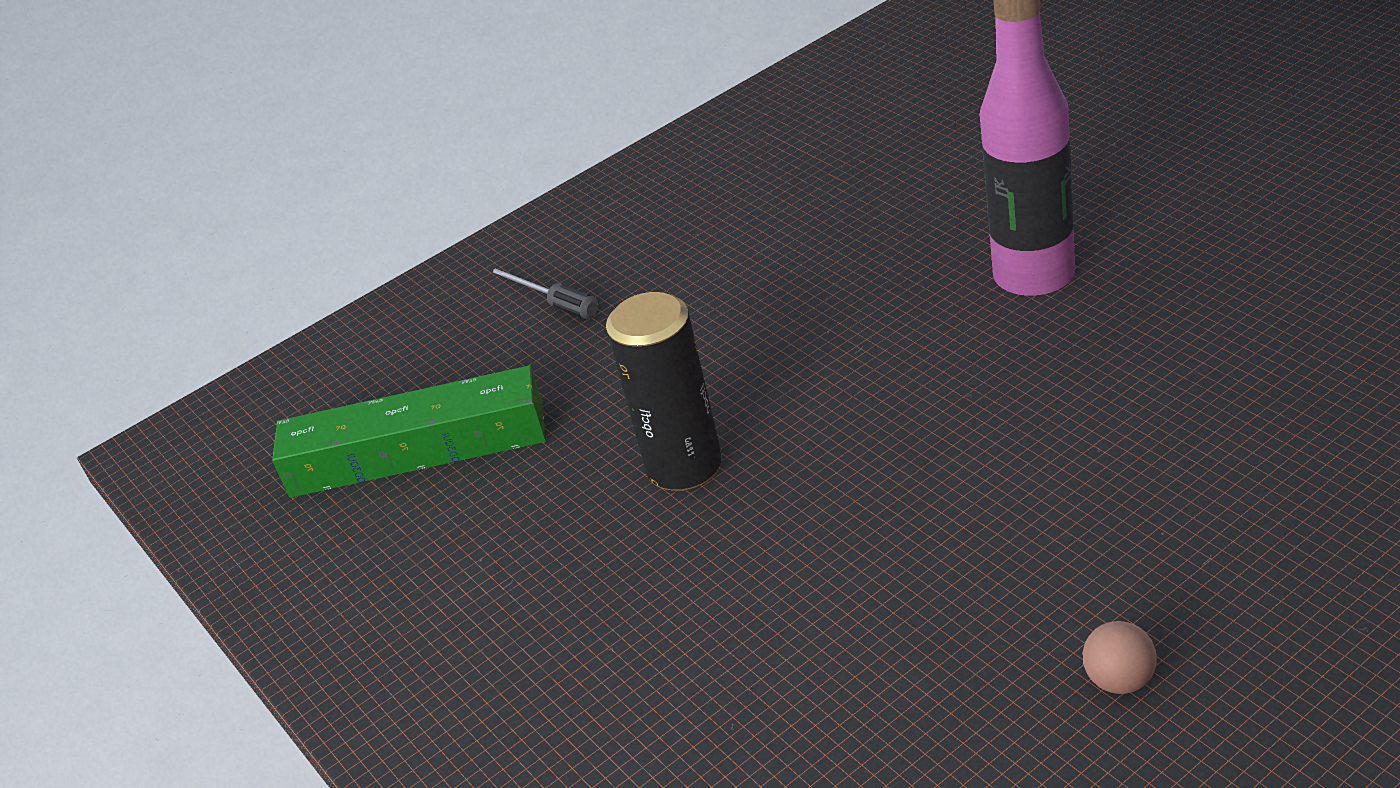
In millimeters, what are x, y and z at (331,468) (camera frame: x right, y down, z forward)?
(-260, 53, 1169)

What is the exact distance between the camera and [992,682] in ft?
3.10

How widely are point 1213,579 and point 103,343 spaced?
6.692 feet

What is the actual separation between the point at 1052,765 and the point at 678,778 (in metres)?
0.21

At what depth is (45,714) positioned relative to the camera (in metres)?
1.99

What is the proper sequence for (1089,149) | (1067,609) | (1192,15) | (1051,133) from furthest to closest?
(1192,15) → (1089,149) → (1051,133) → (1067,609)

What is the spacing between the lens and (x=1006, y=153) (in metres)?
1.13

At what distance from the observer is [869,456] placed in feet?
3.63

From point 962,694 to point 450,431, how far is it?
41.7 cm

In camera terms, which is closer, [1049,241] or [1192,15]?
[1049,241]

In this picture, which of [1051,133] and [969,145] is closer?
[1051,133]

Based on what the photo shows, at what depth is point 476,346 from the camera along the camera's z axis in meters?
1.28

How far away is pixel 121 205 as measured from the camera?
9.552 ft

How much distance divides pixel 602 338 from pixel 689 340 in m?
0.22

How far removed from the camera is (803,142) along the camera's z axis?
4.657ft

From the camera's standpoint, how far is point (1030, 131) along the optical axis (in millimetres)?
1116

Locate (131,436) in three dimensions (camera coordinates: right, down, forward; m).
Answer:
(-0.437, 0.033, 1.272)
